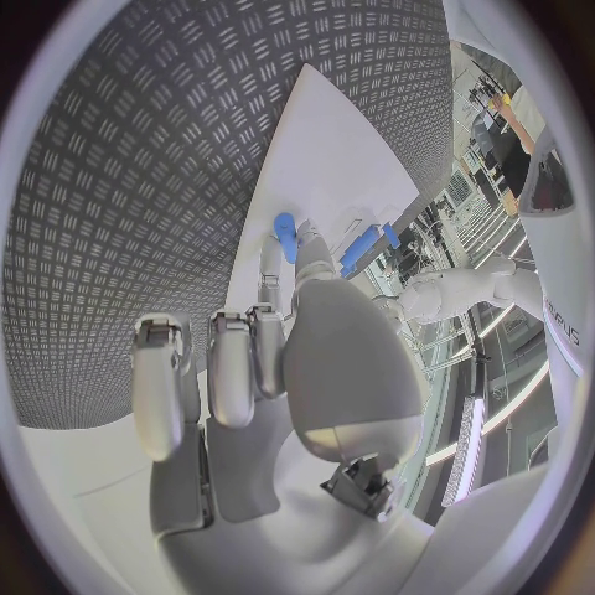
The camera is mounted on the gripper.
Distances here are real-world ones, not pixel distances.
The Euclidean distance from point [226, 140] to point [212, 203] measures 3.3 cm.
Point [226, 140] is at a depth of 6.3 cm.
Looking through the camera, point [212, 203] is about 8.7 cm away.
